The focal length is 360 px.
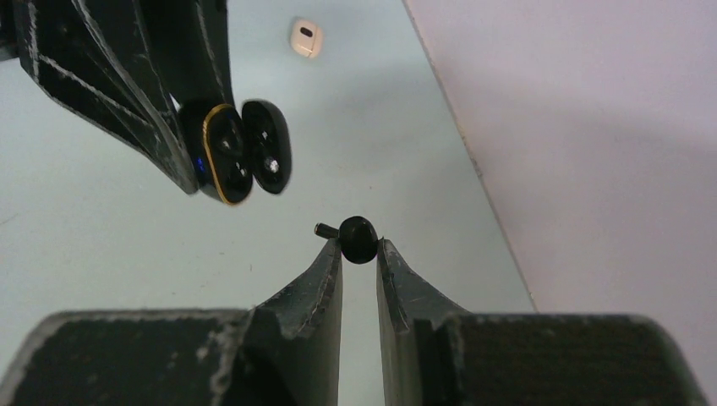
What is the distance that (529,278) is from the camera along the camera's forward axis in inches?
28.01

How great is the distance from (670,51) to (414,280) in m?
0.563

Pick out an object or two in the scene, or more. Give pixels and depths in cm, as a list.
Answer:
- pale green table [85,253]: 34.4 cm
- cream-white pebble-like case [305,38]: 51.1 cm
- open case [221,161]: 16.9 cm

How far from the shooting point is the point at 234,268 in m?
0.416

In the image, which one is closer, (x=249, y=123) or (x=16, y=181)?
(x=249, y=123)

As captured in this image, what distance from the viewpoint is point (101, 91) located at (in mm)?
156

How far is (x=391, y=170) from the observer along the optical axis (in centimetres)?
57.8

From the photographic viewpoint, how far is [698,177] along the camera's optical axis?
0.479 m

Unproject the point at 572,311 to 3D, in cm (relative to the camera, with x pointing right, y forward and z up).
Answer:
(39.2, 67.0, -19.9)

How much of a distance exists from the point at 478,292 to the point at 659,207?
0.961 ft

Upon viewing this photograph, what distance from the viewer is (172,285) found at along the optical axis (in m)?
0.378

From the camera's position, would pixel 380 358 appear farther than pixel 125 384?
Yes

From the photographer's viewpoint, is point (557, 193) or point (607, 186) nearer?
point (607, 186)

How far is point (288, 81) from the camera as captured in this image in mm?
506

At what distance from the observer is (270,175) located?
0.187 metres

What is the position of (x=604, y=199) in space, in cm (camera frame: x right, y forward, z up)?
(38.2, 56.8, 0.9)

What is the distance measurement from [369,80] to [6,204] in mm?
472

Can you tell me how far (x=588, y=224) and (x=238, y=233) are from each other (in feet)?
1.799
